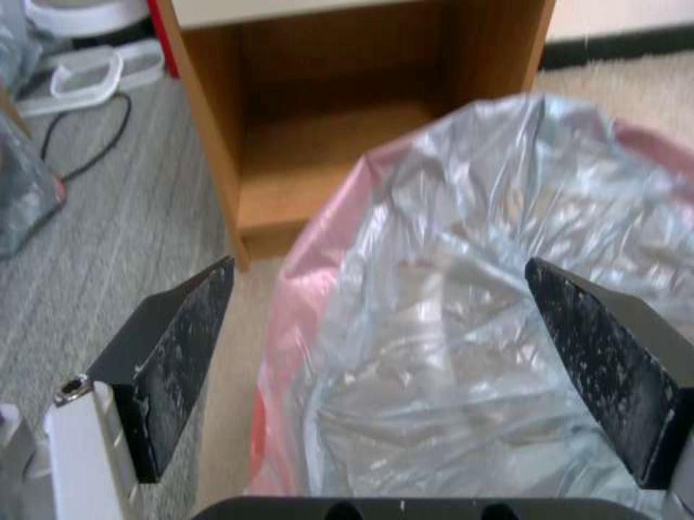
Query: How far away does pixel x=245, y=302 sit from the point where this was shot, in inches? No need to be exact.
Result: 20 inches
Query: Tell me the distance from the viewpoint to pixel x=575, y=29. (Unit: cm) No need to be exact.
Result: 76 centimeters
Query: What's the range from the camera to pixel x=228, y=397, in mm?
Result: 435 millimeters
